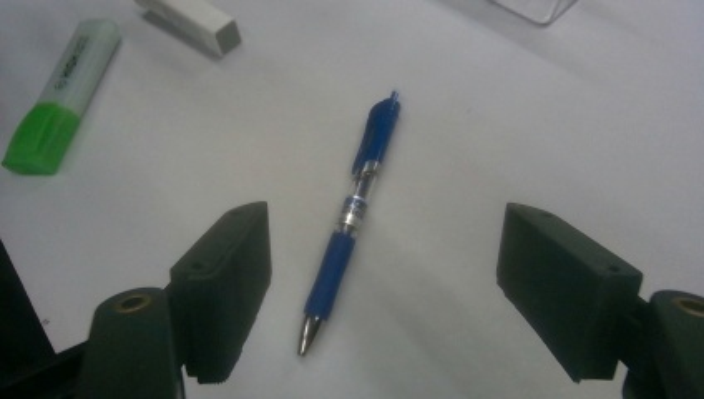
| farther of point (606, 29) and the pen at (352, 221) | point (606, 29) |
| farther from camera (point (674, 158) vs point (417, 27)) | point (417, 27) |
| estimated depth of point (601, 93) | 8.3 inches |
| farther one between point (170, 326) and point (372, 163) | point (372, 163) |
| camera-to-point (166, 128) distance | 8.4 inches |
